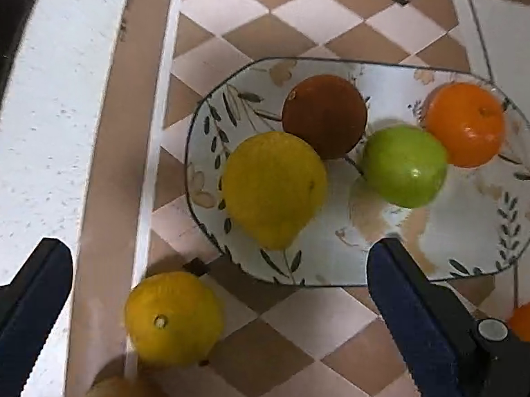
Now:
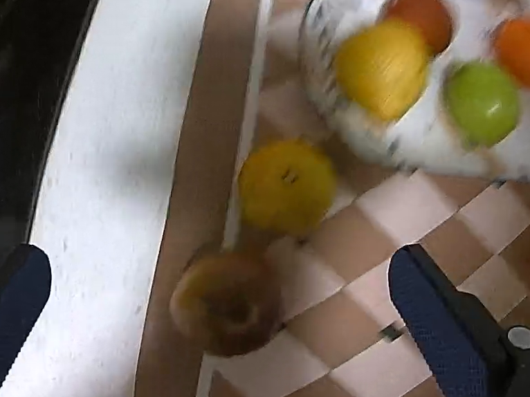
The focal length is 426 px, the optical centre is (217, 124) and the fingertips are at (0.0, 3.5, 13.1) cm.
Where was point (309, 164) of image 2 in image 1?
[186, 304]
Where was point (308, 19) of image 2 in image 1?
[196, 129]
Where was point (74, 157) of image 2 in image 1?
out of view
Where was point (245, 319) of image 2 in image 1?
out of view
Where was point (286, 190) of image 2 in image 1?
[161, 332]
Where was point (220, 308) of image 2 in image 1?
out of view
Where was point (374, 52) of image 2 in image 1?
[256, 174]
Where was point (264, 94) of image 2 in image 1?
[158, 211]
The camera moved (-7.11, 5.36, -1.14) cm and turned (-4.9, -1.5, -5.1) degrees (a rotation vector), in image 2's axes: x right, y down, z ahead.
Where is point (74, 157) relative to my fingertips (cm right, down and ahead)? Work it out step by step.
Same point in image 1: out of view, so can't triangulate
Estimated depth ≈ 29.0 cm
Right of the camera ≈ -10.2 cm
Down from the camera ≈ 2.3 cm
From the fingertips = (right, down, depth) - fingertips = (-10.2, 2.3, 29.0) - (0.0, 3.5, 13.1) = (-10.2, -1.2, 15.9) cm
Would the fingertips close on that exact spot? no
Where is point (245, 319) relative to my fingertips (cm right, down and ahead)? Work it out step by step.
Same point in image 1: out of view, so can't triangulate
Estimated depth ≈ 20.7 cm
Right of the camera ≈ 1.5 cm
Down from the camera ≈ 10.3 cm
From the fingertips = (right, down, depth) - fingertips = (1.5, 10.3, 20.7) - (0.0, 3.5, 13.1) = (1.5, 6.8, 7.6) cm
Would the fingertips close on that exact spot? no
